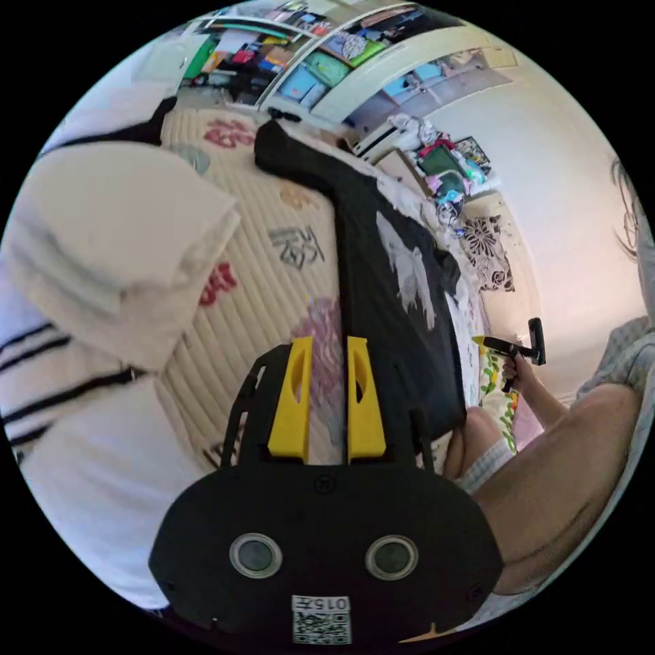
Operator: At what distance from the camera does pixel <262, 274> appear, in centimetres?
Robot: 18.4 cm
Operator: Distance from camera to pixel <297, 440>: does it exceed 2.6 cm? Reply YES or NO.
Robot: YES
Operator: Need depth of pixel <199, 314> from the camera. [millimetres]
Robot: 143 mm
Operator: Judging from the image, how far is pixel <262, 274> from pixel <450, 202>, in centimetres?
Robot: 169.8 cm
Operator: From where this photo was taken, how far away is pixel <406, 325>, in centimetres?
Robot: 34.7 cm
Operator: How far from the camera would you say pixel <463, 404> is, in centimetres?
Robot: 48.8 cm
